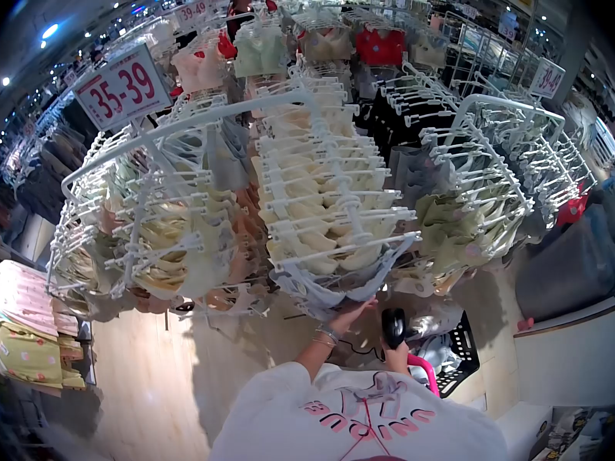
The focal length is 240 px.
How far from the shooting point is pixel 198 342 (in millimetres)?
1363

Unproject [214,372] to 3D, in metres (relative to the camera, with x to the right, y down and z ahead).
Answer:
(-0.610, 0.933, 1.261)

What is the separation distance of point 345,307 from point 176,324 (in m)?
1.411

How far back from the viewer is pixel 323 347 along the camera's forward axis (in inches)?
19.15

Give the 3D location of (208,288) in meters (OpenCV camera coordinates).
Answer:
(-0.238, 0.138, 0.521)

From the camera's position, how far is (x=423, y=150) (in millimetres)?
536

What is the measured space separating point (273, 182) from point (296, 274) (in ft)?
0.607

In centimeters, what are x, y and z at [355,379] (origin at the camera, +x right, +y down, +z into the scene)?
(10.8, 32.6, 43.8)

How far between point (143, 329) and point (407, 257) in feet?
6.183

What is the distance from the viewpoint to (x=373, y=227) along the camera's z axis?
50.0cm

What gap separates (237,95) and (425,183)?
4.803 ft

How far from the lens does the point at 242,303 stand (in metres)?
0.764

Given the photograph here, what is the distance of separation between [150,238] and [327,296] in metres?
0.506

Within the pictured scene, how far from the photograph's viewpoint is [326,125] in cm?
46.3

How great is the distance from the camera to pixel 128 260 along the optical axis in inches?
13.05

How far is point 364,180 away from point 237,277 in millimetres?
553

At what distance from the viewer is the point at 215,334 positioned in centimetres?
138.6

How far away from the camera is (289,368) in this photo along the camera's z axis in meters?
0.448
